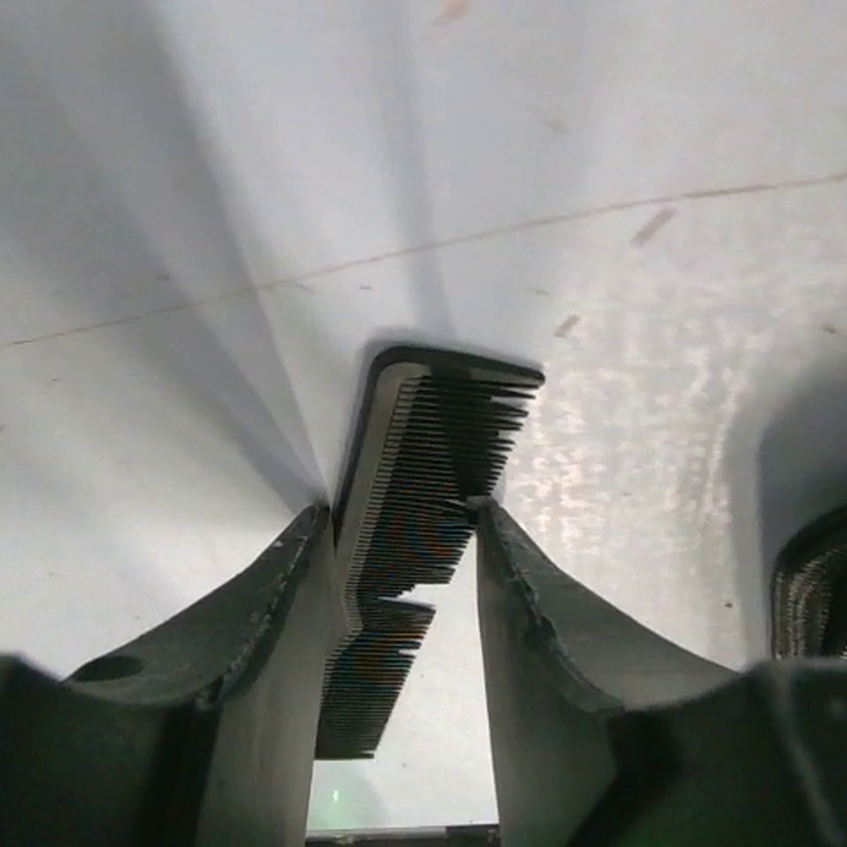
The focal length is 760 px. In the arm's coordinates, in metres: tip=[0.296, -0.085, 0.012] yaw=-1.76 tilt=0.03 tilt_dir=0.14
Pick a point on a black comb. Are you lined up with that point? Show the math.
Black comb: pixel (443, 413)
Where the gripper would land: (406, 521)
Offset right in the image ~ 0.007 m
Offset up in the image ~ 0.032 m
Image right, in the arm's axes = (cos(yaw), sin(yaw)) = (cos(-1.76), sin(-1.76)) = (-0.188, -0.982)
Image up, in the arm's axes = (-sin(yaw), cos(yaw)) = (0.982, -0.188)
Move = offset right * image right + offset up * image up = 0.007 * (-0.188, -0.982) + 0.032 * (0.982, -0.188) = (0.030, -0.013) m
Goal = tip + move = (0.296, -0.085) + (0.030, -0.013) = (0.326, -0.098) m
Distance to move = sqrt(0.030**2 + (-0.013)**2) = 0.033 m
Lined up (within 0.02 m)? 0.033 >= 0.02, so no
